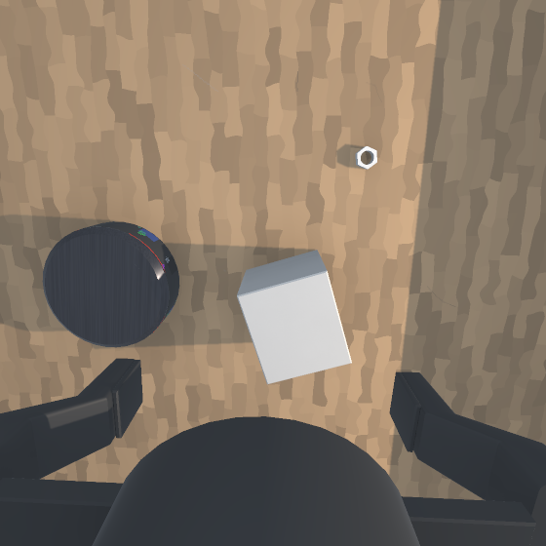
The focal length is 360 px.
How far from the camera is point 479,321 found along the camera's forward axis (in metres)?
0.275

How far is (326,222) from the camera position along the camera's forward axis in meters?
0.257

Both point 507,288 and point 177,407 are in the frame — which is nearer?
point 507,288

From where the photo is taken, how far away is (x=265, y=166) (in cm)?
24.8

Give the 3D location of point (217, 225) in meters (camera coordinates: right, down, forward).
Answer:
(-0.040, -0.034, 0.260)

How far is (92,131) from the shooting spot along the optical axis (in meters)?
0.244

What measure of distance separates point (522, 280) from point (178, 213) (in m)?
0.256

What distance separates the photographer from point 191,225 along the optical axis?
10.24 inches

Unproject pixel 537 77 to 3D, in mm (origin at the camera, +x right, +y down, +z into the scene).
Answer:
(169, -125, 230)

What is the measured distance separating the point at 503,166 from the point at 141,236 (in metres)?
0.249

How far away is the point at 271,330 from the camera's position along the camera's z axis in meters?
0.215

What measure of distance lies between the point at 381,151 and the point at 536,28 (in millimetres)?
115

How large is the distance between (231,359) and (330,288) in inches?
4.74

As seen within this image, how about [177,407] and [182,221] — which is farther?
[177,407]

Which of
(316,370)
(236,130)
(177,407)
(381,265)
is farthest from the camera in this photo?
(177,407)

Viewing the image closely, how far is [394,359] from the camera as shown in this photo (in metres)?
0.285

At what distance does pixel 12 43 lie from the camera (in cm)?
23.1
